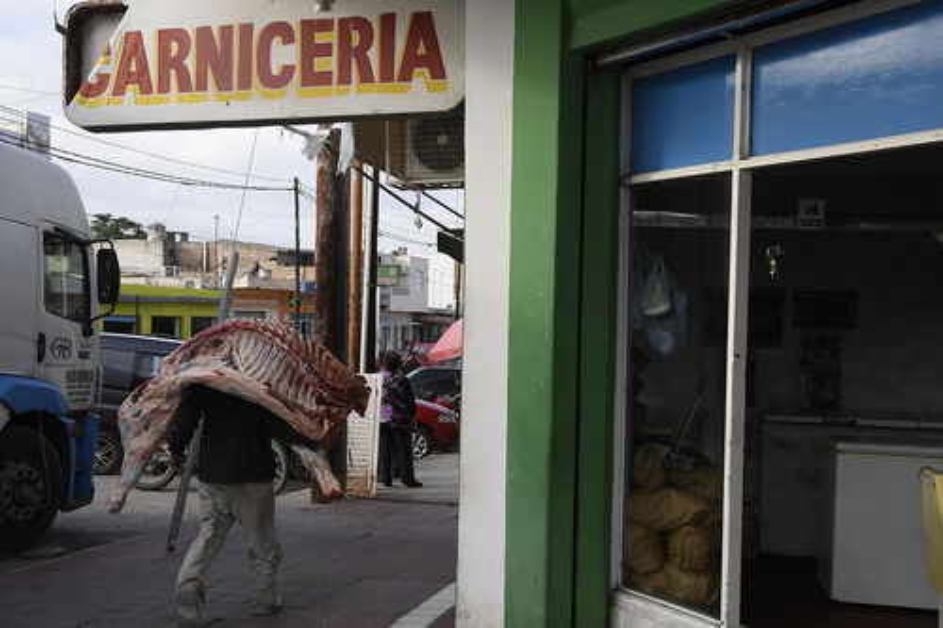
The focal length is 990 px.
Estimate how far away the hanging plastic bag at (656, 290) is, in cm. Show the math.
Edges: (656, 255), (656, 317)
Physical size ~ 36.6 cm
Size in pixels = 317 - 255 = 62 px
Distance = focal length * physical size / size in pixels = 990 * 36.6 / 62 = 584.4 cm
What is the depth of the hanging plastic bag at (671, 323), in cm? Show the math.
Edges: (674, 290), (672, 354)
Physical size ~ 37.5 cm
Size in pixels = sqrt((674 - 672)**2 + (354 - 290)**2) = 64 px
Distance = focal length * physical size / size in pixels = 990 * 37.5 / 64 = 580.1 cm
